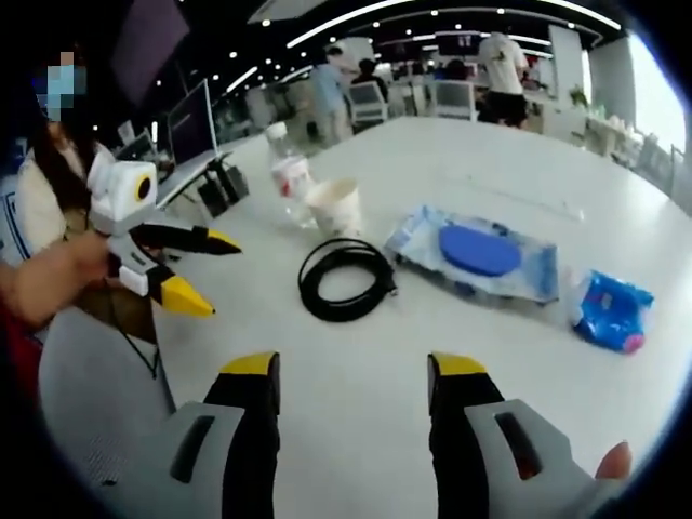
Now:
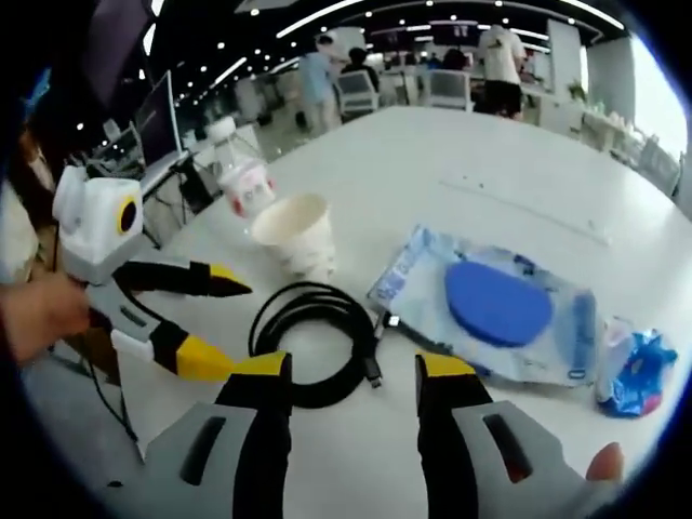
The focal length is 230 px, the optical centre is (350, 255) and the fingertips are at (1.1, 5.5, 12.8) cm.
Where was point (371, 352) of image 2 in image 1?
[389, 276]
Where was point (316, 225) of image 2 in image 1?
[352, 195]
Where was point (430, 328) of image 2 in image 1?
[430, 263]
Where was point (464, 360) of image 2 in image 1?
[454, 280]
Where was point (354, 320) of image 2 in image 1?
[375, 263]
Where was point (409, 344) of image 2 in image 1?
[415, 275]
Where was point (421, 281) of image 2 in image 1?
[422, 237]
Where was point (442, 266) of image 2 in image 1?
[436, 228]
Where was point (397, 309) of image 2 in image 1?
[405, 253]
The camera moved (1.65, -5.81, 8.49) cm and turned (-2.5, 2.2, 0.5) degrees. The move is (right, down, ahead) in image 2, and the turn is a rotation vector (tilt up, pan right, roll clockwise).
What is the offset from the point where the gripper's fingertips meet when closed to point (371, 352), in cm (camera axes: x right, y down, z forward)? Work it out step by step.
Same point in image 1: (389, 276)
Lens distortion: small
Corrected for the turn = (389, 276) rotated by (2.5, -2.2, -0.5) degrees = (380, 266)
Shift in y = 266 − 352 = -86 px
Pixels from centre = 266 − 255 = 11 px
Depth = (focal length × move down − pixels from centre × move ahead) / shift = (230 × (-5.81) − 11 × 8.49) / (-86) = (-1336.3 − 93.39) / (-86) = -1429.69 / (-86) = 16.6 cm
Right of the camera ≈ 1.6 cm
Down from the camera ≈ 7.5 cm
From the fingertips = (right, down, depth) − fingertips = (1.6, 7.5, 16.6) − (1.1, 5.5, 12.8) = (0.5, 2.0, 3.8) cm
Between the fingers? no
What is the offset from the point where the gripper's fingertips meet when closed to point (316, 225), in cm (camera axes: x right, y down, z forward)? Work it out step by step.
Same point in image 1: (352, 195)
Lens distortion: small
Corrected for the turn = (352, 195) rotated by (2.5, -2.2, -0.5) degrees = (343, 184)
Shift in y = 184 − 225 = -41 px
Pixels from centre = 184 − 255 = -71 px
Depth = (focal length × move down − pixels from centre × move ahead) / shift = (230 × (-5.81) − (-71) × 8.49) / (-41) = (-1336.3 − (-602.79)) / (-41) = -733.51 / (-41) = 17.9 cm
Right of the camera = (x − centre x) × depth / focal length = (316 − 350) × 17.9 / 230 = -2.6 cm
Down from the camera = (y − centre y) × depth / focal length = (225 − 255) × 17.9 / 230 = -2.3 cm
From the fingertips = (right, down, depth) − fingertips = (-2.6, -2.3, 17.9) − (1.1, 5.5, 12.8) = (-3.7, -7.8, 5.1) cm
Between the fingers? no
